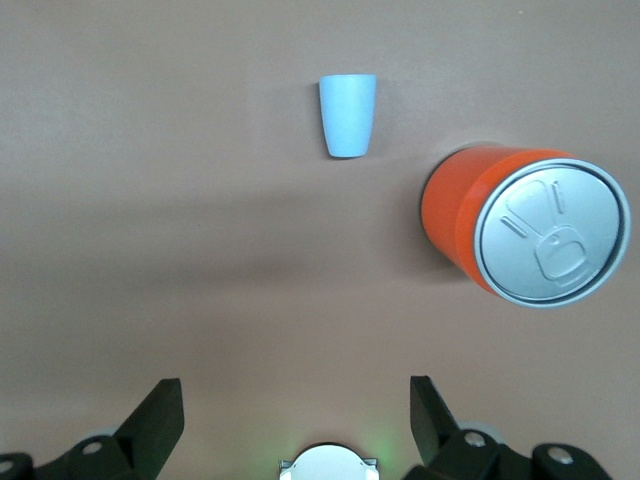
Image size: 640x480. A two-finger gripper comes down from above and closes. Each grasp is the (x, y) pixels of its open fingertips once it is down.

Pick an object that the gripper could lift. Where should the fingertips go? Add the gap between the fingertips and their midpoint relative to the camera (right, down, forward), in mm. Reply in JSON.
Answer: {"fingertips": [[319, 113], [377, 111]], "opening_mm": 81, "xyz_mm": [37, -181, 542]}

